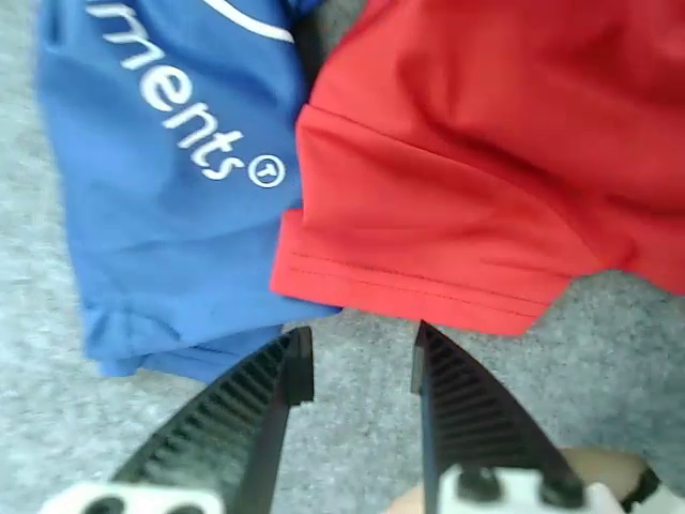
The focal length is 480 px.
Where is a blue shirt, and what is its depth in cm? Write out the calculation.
Position in the image: (162, 193)
Opposite edges: (63, 194), (300, 181)
Apparent size = sqrt((300 - 63)**2 + (194 - 181)**2) = 237 px
Real size ~ 8.9 cm
Distance from the camera = focal length * real size / apparent size = 480 * 8.9 / 237 = 18.0 cm
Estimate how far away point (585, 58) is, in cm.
15.9
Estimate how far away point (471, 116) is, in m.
0.159
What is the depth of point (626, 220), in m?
0.173
